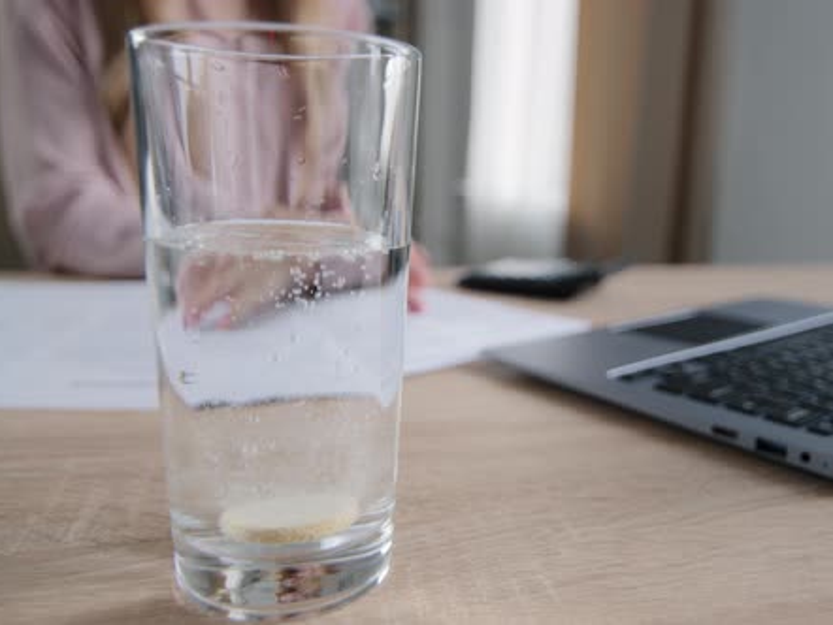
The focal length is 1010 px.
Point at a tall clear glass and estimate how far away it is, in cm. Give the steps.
Pixel: (277, 300)
Edge pixels: (272, 29), (283, 616)
Size in pixels = √((283 - 272)² + (616 - 29)²) = 587 px
Real size ≈ 14.7 cm
Distance = focal length × real size / size in pixels = 1010 × 14.7 / 587 = 25.3 cm
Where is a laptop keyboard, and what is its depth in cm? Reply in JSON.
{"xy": [818, 373], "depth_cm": 43.9}
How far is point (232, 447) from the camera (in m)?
0.25
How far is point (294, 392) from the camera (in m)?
0.25
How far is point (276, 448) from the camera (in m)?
0.25
